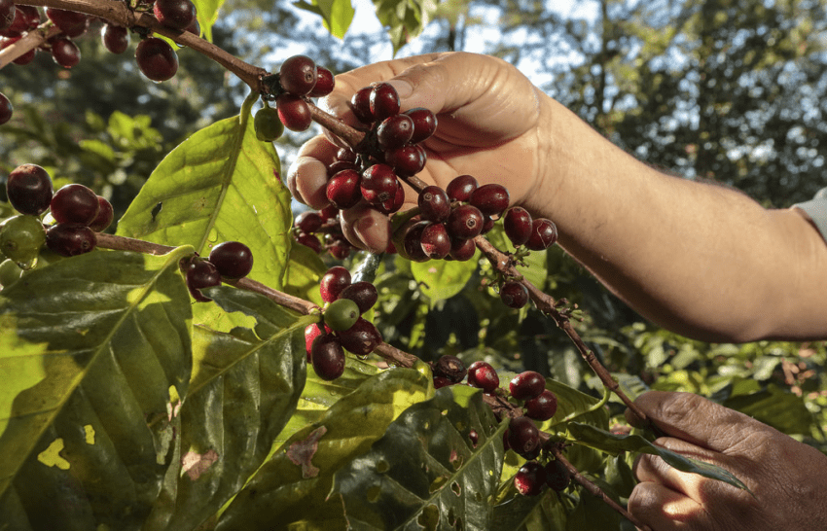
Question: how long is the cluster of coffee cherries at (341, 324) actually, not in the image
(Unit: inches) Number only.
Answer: 1.4

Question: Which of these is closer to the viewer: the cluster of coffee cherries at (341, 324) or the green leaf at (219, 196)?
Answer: cluster of coffee cherries

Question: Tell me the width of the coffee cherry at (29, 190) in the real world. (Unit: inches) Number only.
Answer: 0.6

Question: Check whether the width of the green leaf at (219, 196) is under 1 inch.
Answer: No

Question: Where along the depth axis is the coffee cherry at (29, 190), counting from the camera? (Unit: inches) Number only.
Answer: 7.5

